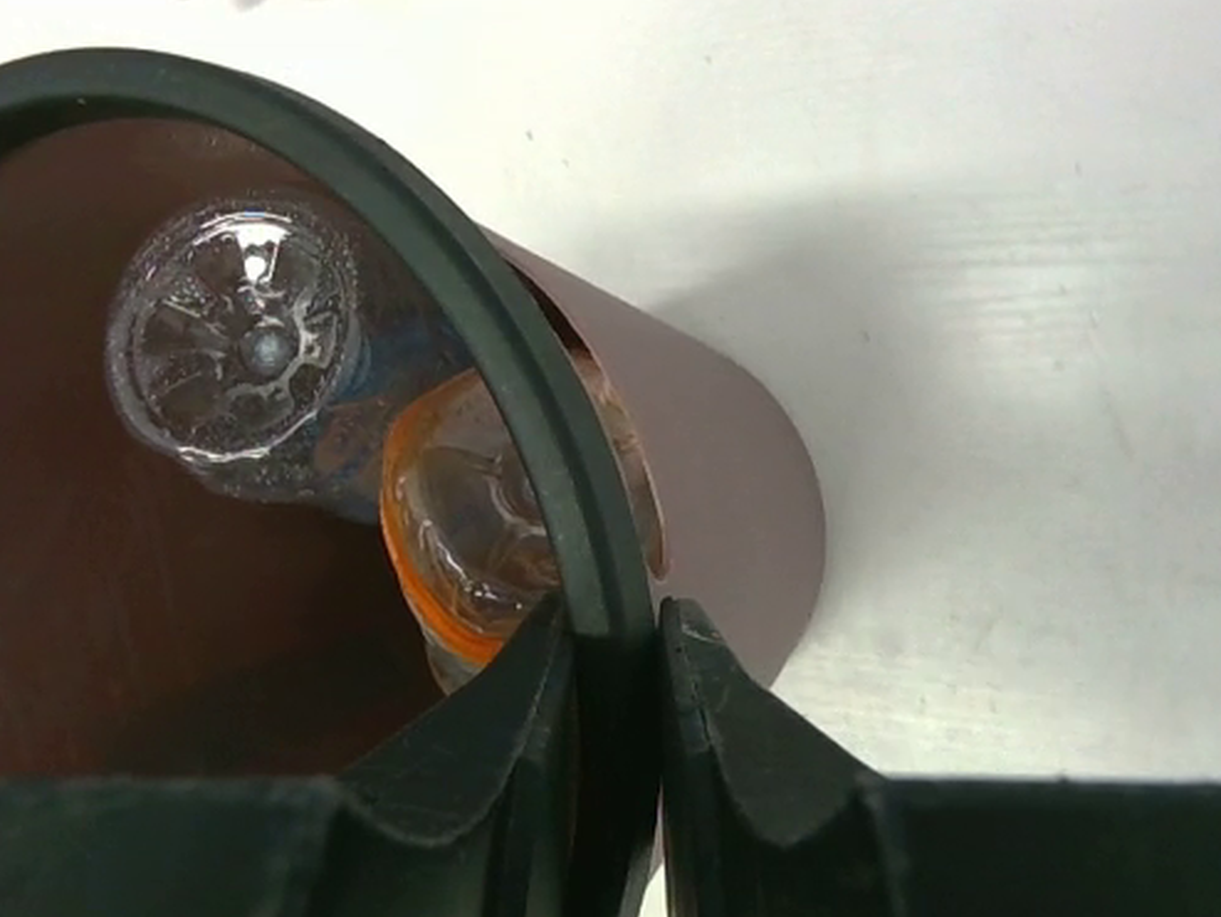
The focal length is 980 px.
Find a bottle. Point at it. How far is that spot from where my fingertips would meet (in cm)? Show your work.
Where the fingertips would meet: at (616, 613), depth ≈ 14.9 cm
Bottle: at (270, 344), depth ≈ 19.6 cm
Ahead = object depth − fingertip depth = 19.6 − 14.9 = 4.7 cm
Right of the fingertips ≈ -7.1 cm
Down from the fingertips ≈ -4.8 cm
Straight-line distance = √(ahead² + right² + down²) = √(4.7² + (-7.1)² + (-4.8)²) = 9.8 cm
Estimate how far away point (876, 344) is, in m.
0.342
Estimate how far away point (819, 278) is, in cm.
34.6
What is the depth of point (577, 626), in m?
0.127
